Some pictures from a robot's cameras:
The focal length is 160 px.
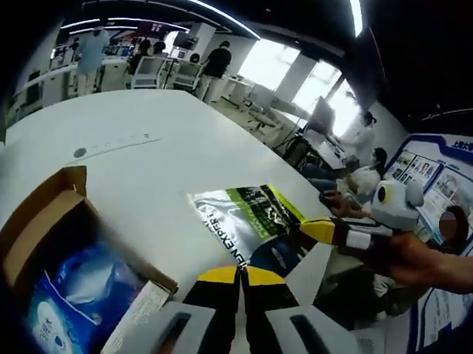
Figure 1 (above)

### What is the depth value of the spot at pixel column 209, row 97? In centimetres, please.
I'd estimate 318 cm.

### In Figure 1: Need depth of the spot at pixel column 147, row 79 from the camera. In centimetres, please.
187 cm.

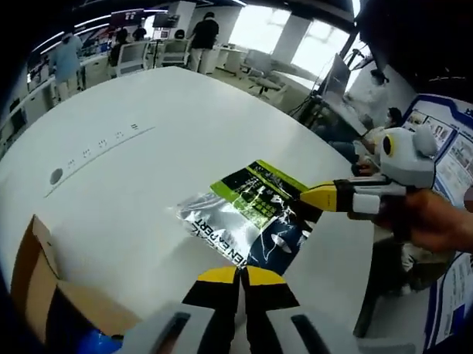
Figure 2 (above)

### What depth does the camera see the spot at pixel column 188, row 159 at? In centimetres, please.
It's about 28 cm away.

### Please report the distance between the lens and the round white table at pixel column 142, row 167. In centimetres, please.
Roughly 24 cm.

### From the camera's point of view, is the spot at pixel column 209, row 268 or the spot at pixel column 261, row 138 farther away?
The more distant is the spot at pixel column 261, row 138.

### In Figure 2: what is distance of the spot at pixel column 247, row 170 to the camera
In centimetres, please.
21 cm.

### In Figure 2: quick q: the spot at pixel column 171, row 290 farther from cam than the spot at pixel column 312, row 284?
No.

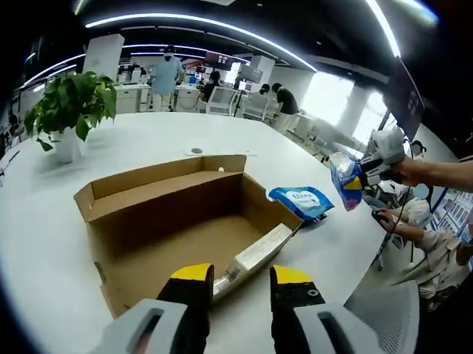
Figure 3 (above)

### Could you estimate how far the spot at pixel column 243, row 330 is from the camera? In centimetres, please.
15 cm or so.

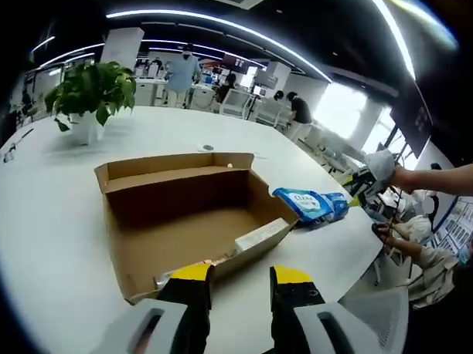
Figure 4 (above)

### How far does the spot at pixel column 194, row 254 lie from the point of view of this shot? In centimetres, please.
Roughly 24 cm from the viewpoint.

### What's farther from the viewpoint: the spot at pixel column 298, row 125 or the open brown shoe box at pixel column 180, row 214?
The farther one is the spot at pixel column 298, row 125.

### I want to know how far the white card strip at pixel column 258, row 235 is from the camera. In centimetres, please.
That's 24 cm.

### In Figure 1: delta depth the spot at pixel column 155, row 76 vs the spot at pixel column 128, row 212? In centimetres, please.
The spot at pixel column 155, row 76 is farther by 169 cm.

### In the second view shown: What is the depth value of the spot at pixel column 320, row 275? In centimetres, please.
I'd estimate 19 cm.

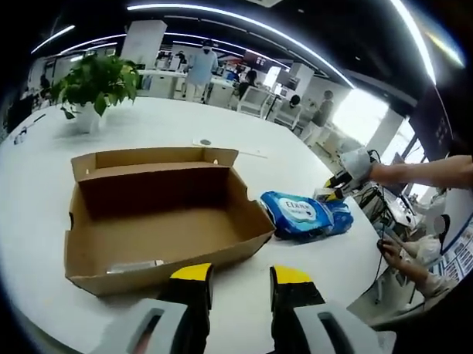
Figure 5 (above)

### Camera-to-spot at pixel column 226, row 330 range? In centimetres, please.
That's 15 cm.

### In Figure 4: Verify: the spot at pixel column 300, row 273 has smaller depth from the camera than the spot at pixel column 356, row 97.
Yes.

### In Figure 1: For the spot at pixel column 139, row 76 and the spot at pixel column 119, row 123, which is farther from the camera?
The spot at pixel column 139, row 76 is more distant.

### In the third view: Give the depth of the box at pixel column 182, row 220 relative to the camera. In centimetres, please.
I'd estimate 27 cm.

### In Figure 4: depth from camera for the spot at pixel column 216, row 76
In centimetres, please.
Approximately 460 cm.

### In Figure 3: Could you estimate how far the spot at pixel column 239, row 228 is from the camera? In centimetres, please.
About 31 cm.

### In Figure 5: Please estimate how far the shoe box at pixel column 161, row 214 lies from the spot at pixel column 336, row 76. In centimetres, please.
576 cm

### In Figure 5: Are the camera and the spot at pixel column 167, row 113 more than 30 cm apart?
Yes.

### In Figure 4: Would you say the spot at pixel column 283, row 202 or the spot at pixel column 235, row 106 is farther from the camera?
Farther: the spot at pixel column 235, row 106

